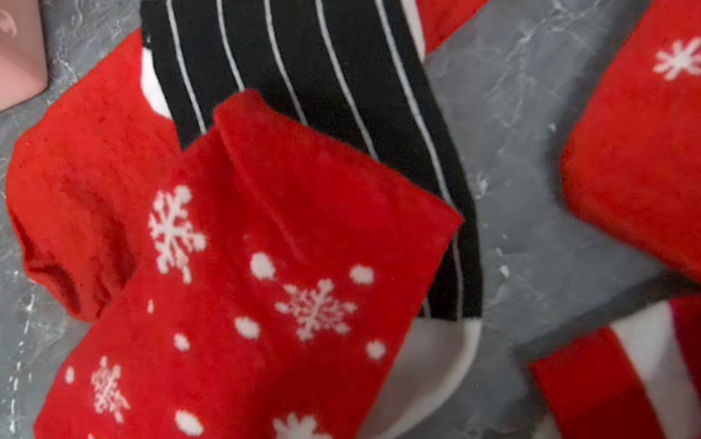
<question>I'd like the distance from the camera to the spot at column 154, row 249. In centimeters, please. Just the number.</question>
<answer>11.7</answer>
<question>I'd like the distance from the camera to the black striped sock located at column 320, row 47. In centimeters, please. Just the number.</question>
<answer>13.6</answer>
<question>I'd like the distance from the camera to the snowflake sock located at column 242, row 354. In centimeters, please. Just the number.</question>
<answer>10.8</answer>
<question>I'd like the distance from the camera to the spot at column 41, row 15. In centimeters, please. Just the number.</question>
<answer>19.3</answer>
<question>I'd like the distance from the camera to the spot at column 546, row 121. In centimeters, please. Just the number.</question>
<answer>15.3</answer>
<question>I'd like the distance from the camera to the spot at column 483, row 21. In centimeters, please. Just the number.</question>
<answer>16.2</answer>
